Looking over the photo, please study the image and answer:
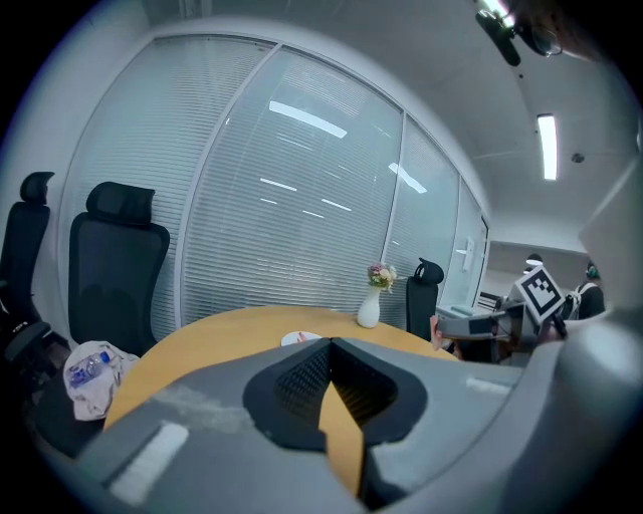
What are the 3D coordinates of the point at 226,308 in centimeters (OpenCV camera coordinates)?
(-46.5, 24.0, 63.6)

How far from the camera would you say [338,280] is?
2.786 ft

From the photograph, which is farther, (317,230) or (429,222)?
(429,222)

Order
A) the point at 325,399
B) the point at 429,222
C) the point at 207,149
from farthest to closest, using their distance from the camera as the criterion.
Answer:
the point at 429,222, the point at 207,149, the point at 325,399

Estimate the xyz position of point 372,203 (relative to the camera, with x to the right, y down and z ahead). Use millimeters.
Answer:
(296, -339, 869)

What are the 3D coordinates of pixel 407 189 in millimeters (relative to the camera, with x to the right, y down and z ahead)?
(609, -508, 965)

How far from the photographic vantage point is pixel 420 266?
1.00 meters

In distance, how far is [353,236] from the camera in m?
0.85

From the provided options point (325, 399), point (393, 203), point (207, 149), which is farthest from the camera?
point (393, 203)

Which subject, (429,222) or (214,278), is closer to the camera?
(214,278)

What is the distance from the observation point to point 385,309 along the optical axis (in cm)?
101.5

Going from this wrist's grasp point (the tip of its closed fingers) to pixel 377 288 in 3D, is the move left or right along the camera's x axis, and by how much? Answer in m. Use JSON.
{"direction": "right", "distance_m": 0.229}

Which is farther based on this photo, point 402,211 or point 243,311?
point 402,211

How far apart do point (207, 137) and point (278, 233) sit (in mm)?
578

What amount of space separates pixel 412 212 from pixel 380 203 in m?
0.33

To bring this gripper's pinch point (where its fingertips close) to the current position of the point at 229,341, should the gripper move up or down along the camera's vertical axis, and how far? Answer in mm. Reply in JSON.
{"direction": "down", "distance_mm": 176}

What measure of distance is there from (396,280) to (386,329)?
0.46m

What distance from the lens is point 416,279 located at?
2.896 ft

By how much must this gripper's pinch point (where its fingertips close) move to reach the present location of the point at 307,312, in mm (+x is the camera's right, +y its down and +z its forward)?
(-81, 199, 573)

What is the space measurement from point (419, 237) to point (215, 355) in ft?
4.44

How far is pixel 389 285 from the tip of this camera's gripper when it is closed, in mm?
574

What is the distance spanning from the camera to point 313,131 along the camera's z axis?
67.3cm

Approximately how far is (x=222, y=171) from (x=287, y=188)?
0.31 m

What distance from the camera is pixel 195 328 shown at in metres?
0.34

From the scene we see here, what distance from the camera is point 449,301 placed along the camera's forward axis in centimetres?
152.4

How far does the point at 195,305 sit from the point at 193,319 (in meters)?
0.08

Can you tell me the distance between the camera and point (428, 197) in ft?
3.56
